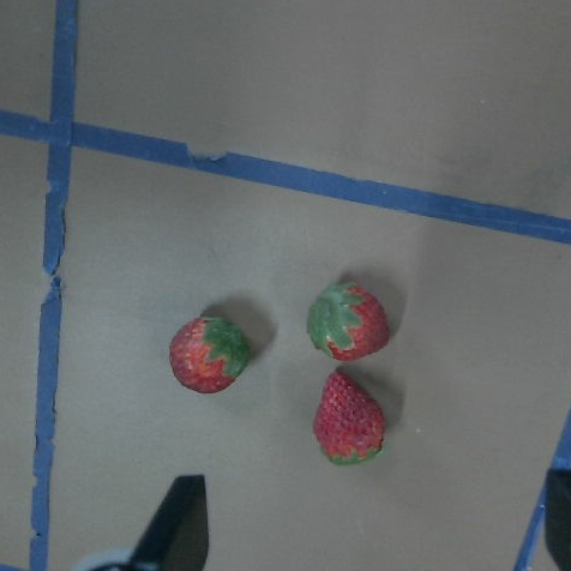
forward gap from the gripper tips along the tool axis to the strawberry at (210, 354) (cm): 6.6
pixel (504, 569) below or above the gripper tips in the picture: below
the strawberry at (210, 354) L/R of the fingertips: left
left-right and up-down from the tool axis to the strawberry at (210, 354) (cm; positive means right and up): (-6.1, 2.3)
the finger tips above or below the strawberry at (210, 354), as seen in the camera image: below
